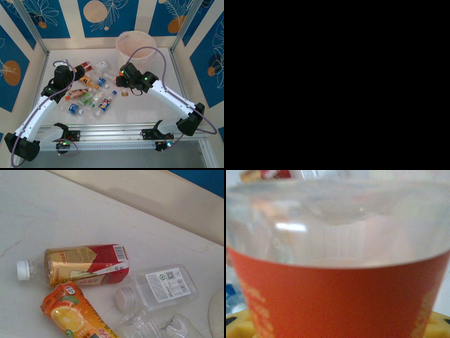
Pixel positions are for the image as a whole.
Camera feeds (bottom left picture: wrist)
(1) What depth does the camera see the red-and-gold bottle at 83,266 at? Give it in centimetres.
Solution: 34.9
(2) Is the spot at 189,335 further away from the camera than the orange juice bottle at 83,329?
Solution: yes
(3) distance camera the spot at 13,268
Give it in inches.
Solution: 14.7
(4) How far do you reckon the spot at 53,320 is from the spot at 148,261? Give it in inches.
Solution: 10.1
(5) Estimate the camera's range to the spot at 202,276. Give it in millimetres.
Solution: 520
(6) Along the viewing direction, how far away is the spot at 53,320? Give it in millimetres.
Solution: 310
